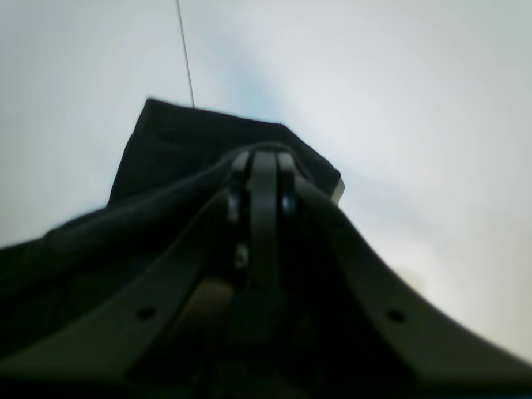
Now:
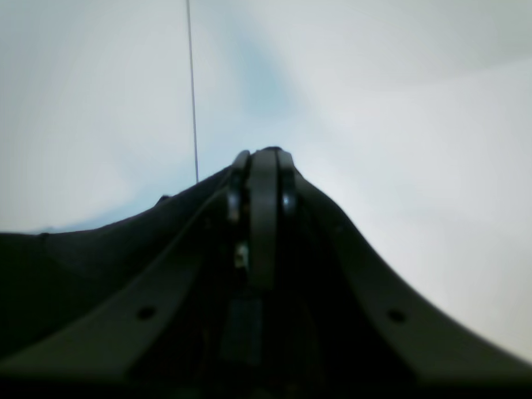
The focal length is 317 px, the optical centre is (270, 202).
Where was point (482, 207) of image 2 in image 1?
[468, 58]
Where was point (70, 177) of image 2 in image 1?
[68, 89]
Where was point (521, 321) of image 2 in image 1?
[511, 160]
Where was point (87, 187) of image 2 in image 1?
[86, 96]
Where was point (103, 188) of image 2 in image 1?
[101, 95]
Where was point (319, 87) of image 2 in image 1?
out of view
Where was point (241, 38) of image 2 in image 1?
out of view
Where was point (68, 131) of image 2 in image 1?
[62, 45]
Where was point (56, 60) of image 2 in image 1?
out of view
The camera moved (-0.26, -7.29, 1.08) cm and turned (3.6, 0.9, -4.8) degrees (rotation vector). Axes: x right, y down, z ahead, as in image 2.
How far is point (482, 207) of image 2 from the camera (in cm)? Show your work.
Match in image 1: (468, 58)
Lens distortion: small
Without the rotation = (468, 58) rotated by (-3.6, -0.9, 4.8) degrees = (467, 99)
Shift in y = 99 − 207 = -108 px
Pixels from centre = 99 − 202 = -103 px
Depth = (focal length × move down − pixels from centre × move ahead) / shift = (317 × (-7.29) − (-103) × 1.08) / (-108) = (-2310.93 − (-111.24)) / (-108) = -2199.69 / (-108) = 20.4 cm
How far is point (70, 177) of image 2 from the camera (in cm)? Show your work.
Match in image 1: (68, 89)
Lens distortion: small
Without the rotation = (68, 89) rotated by (-3.6, -0.9, 4.8) degrees = (75, 94)
Shift in y = 94 − 177 = -83 px
Pixels from centre = 94 − 202 = -108 px
Depth = (focal length × move down − pixels from centre × move ahead) / shift = (317 × (-7.29) − (-108) × 1.08) / (-83) = (-2310.93 − (-116.64)) / (-83) = -2194.29 / (-83) = 26.4 cm
